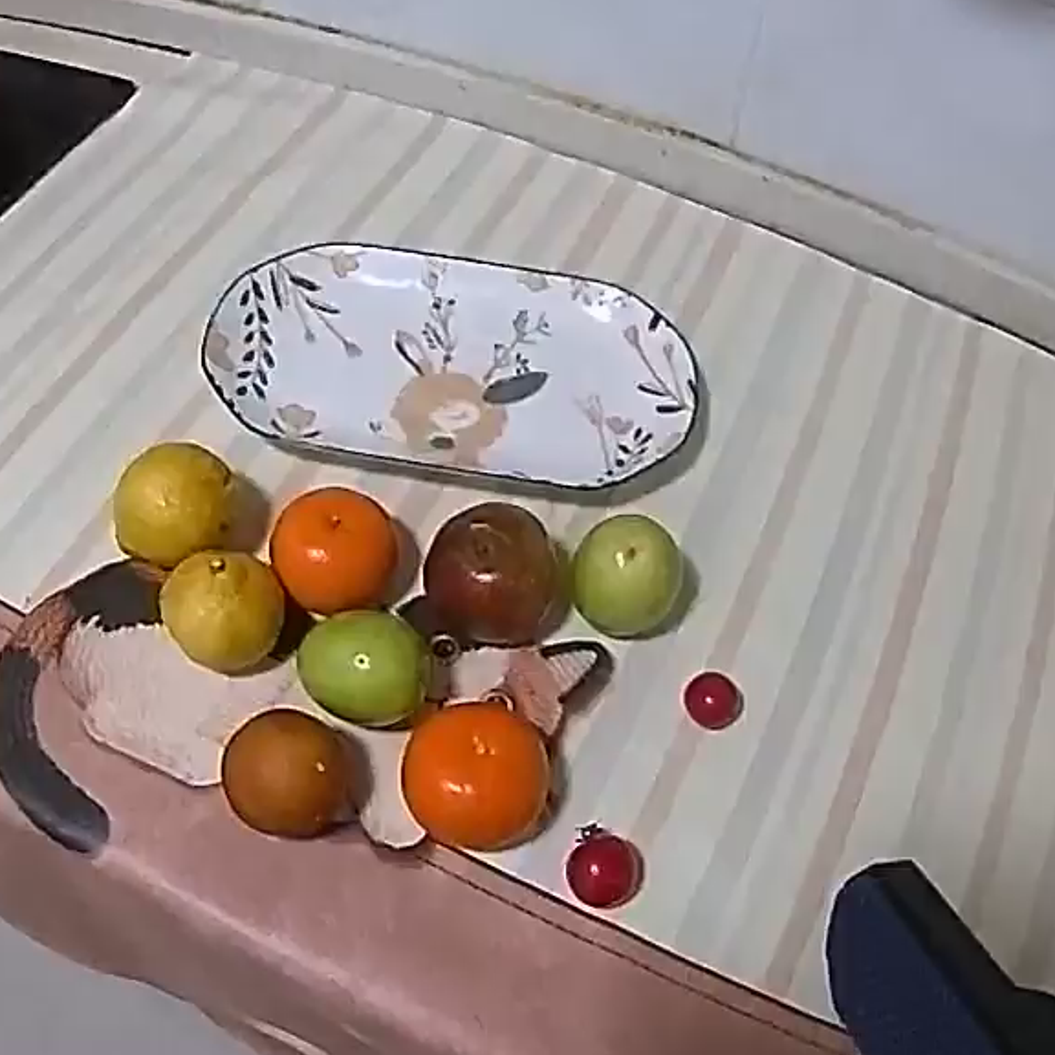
Q: How wide must the gripper open to fit around the green apple at (x=627, y=572)?
A: 0.056 m
Q: Could you tell me whether the brown round fruit would fit into a gap 0.04 m wide? Reply YES or NO.
A: NO
Q: To pick up the dark red-brown apple at (x=495, y=572), how wide is it across?
A: 0.068 m
Q: quick check: the cat-shaped mat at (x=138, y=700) or the oval patterned plate closer to cam?
A: the cat-shaped mat
Q: Need to know the nearer one: the brown round fruit or the desk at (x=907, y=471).
A: the brown round fruit
Q: how far away is the orange mandarin at (x=334, y=550) from the dark red-brown apple at (x=495, y=572)
A: 0.077 m
Q: How long is the oval patterned plate please?
A: 0.287 m
